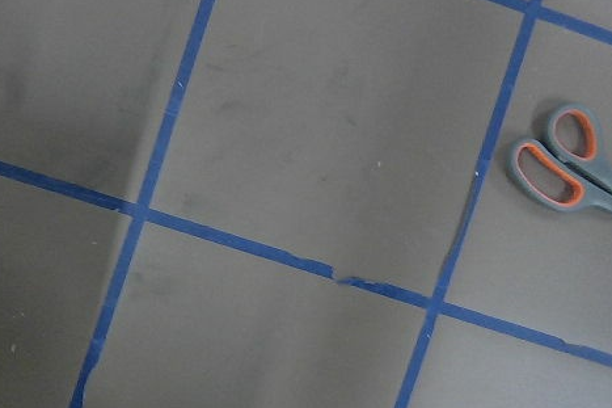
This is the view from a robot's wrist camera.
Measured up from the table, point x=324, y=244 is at 0.0 in.
